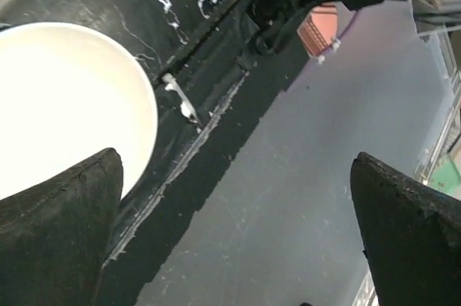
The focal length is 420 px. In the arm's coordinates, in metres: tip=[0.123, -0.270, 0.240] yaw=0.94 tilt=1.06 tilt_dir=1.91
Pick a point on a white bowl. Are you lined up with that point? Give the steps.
White bowl: at (43, 98)
Where the gripper would land if it went straight down: (80, 126)
Error right in the picture ≈ -0.019 m
Error up in the picture ≈ 0.016 m
Picture right, in the arm's axes = (cos(yaw), sin(yaw)) = (cos(0.94), sin(0.94)) = (0.590, 0.808)
Picture up, in the arm's axes = (-sin(yaw), cos(yaw)) = (-0.808, 0.590)
Move = error right · picture right + error up · picture up = -0.019 · (0.590, 0.808) + 0.016 · (-0.808, 0.590) = (-0.024, -0.006) m
Goal = tip + move = (0.123, -0.270) + (-0.024, -0.006) = (0.099, -0.276) m
Distance to move = √((-0.024)² + (-0.006)²) = 0.025 m
Lined up (within 0.02 m)? 0.025 ≥ 0.02, so no
